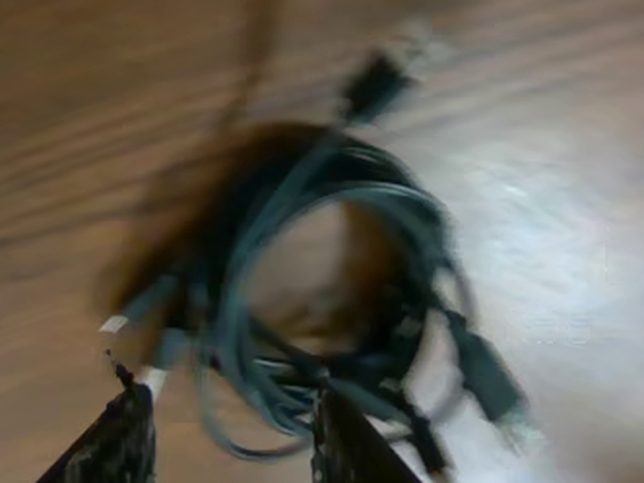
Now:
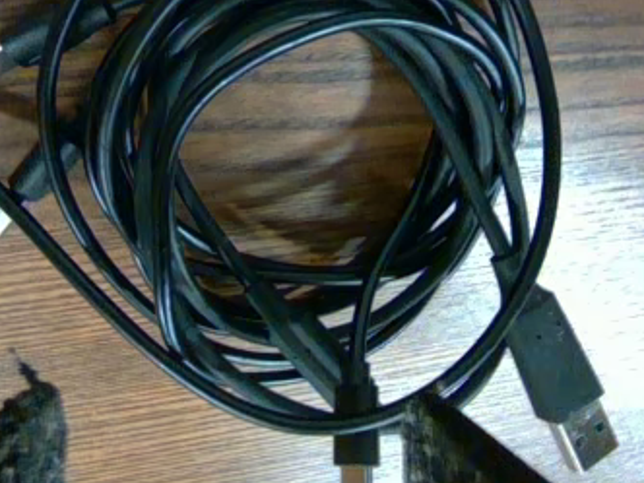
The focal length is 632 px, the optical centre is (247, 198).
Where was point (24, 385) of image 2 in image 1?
[121, 388]
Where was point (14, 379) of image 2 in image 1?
[117, 376]
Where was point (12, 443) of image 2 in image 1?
on the gripper
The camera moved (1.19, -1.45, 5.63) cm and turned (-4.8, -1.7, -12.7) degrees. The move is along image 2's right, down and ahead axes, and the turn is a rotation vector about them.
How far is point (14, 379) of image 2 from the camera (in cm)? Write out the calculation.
Same point in image 1: (117, 376)
Lens distortion: small
Without the rotation = (117, 376) rotated by (4.8, 1.7, 12.7) degrees = (109, 290)
Disparity in x = 109 − 14 = 95 px
Pixels from centre = 109 − 247 = -138 px
Depth = (focal length × move right − pixels from centre × move ahead) ÷ disparity = (632 × 1.19 − (-138) × 5.63) ÷ 95 = (752.08 − (-776.94)) ÷ 95 = 1529.02 ÷ 95 = 16.1 cm
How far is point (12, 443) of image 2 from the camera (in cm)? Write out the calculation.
Same point in image 1: it moves with the camera, so can't triangulate
Depth ≈ 7.3 cm
